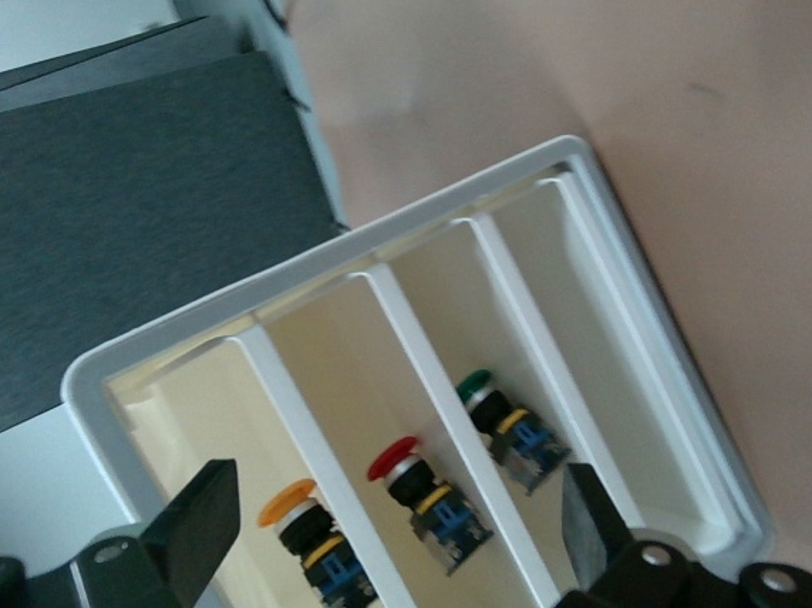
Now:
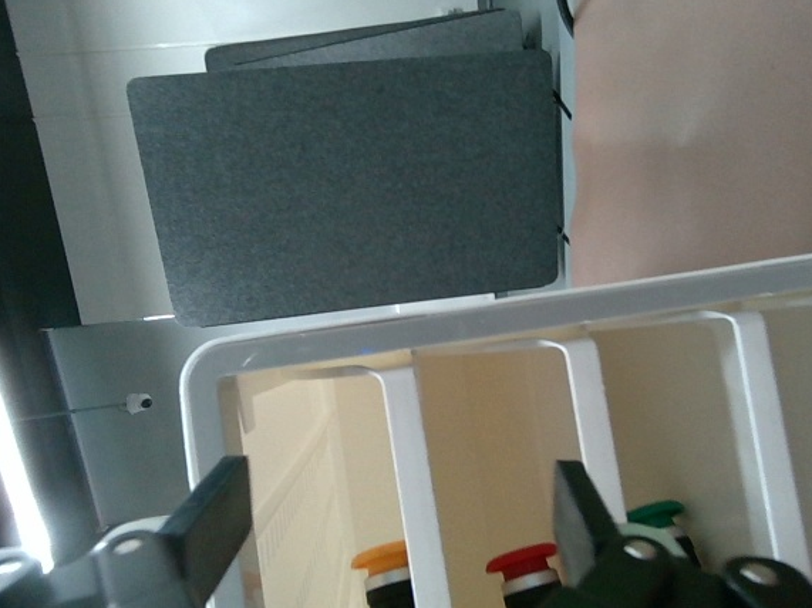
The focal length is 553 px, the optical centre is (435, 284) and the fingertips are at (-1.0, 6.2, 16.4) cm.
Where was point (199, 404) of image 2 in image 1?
[95, 417]
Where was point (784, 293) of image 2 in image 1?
[495, 193]
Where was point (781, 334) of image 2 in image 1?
[505, 222]
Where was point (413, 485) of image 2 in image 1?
[300, 424]
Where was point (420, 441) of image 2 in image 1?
[289, 382]
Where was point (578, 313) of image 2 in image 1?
[365, 244]
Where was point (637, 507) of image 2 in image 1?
[460, 383]
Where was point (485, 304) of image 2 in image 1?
[298, 258]
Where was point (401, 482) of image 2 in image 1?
[290, 425]
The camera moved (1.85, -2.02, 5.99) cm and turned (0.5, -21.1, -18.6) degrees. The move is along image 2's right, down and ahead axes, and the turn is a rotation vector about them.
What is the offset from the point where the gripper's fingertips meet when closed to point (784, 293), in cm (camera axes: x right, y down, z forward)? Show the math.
In image 1: (495, 193)
Lens distortion: small
With the camera's turn undone = (495, 193) rotated by (-0.5, 21.1, 18.6) degrees = (747, 249)
Parallax in y = 249 - 293 = -44 px
Pixels from centre = 249 - 284 = -35 px
Depth = (focal length * move down - pixels from centre * move ahead) / parallax = (553 * (-2.02) - (-35) * 5.99) / (-44) = (-1117.06 - (-209.65)) / (-44) = -907.41 / (-44) = 20.6 cm
Right of the camera = (x - centre x) * depth / focal length = (784 - 435) * 20.6 / 553 = 13.0 cm
Down from the camera = (y - centre y) * depth / focal length = (293 - 284) * 20.6 / 553 = 0.3 cm
Offset = (right, down, depth) - fingertips = (13.0, 0.3, 20.6) - (-1.0, 6.2, 16.4) = (14.0, -5.9, 4.2) cm
Between the fingers? no
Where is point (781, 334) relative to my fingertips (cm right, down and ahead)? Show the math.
In image 1: (505, 222)
Lens distortion: small
With the camera's turn undone = (505, 222) rotated by (-0.5, 21.1, 18.6) degrees = (748, 284)
Parallax in y = 284 - 334 = -50 px
Pixels from centre = 284 - 284 = 0 px
Depth = (focal length * move down - pixels from centre * move ahead) / parallax = (553 * (-2.02) - 0 * 5.99) / (-50) = (-1117.06 - 0) / (-50) = -1117.06 / (-50) = 22.3 cm
Right of the camera: about 14.1 cm
Down from the camera: about 2.1 cm
Offset = (right, down, depth) - fingertips = (14.1, 2.1, 22.3) - (-1.0, 6.2, 16.4) = (15.1, -4.1, 5.9) cm
Between the fingers? no
